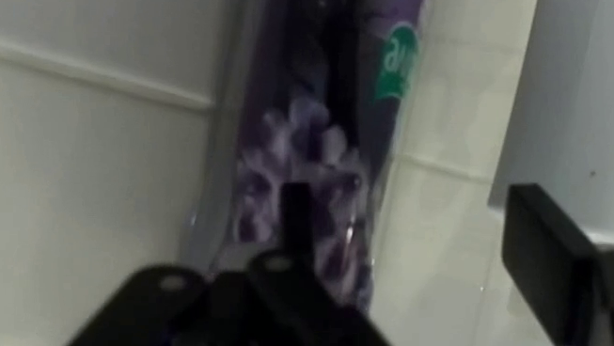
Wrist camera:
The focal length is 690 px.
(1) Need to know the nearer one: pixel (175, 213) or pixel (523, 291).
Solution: Pixel (523, 291).
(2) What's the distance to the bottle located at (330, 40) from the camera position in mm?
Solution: 189 millimetres.
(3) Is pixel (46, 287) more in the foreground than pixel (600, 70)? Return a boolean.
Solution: True
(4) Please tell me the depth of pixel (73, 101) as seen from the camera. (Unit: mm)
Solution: 191 millimetres.
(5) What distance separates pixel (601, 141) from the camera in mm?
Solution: 226 millimetres.
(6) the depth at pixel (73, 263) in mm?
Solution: 201 millimetres.
